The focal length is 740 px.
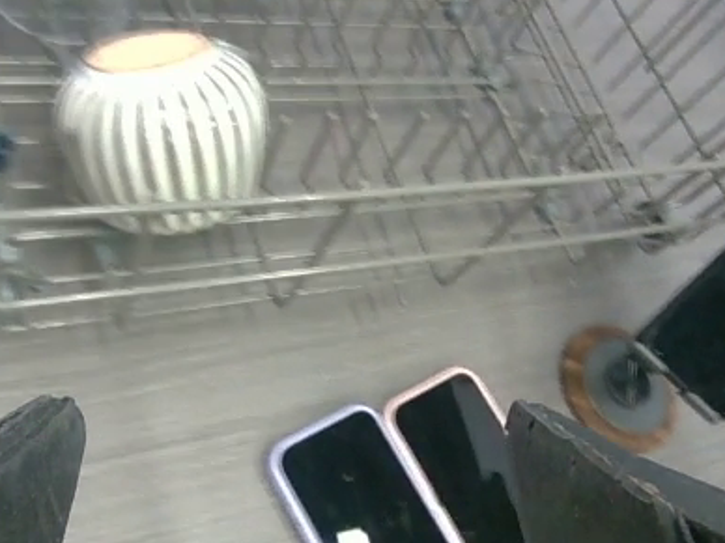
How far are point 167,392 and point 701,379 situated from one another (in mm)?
314

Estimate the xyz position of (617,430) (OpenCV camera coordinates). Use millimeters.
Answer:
(171, 107, 497)

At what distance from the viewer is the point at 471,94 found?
606 millimetres

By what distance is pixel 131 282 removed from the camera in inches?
16.54

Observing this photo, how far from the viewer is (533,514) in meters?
0.13

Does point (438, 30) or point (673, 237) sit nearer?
point (673, 237)

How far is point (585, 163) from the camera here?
618mm

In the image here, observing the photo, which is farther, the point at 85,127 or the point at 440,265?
the point at 440,265

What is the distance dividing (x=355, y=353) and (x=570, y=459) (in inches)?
13.51

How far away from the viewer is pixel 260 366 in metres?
0.43

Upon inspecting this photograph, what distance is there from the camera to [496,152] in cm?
58.7

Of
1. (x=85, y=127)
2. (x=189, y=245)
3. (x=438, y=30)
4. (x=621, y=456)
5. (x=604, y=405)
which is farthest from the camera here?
(x=438, y=30)

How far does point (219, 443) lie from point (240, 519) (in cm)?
4.3

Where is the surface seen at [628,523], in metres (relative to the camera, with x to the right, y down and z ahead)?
(0.035, 0.033, 0.096)

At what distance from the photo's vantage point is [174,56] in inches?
13.24

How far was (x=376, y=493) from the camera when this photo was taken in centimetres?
40.7

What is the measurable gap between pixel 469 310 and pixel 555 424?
38.2 cm

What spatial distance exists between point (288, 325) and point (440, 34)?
30.7cm

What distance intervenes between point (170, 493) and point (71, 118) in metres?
0.19

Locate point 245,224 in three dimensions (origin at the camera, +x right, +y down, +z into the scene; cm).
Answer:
(-7.5, -3.0, 47.0)

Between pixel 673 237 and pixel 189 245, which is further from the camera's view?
pixel 673 237

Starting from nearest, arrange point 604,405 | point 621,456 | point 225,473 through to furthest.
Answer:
point 621,456 < point 225,473 < point 604,405

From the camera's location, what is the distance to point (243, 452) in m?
0.40
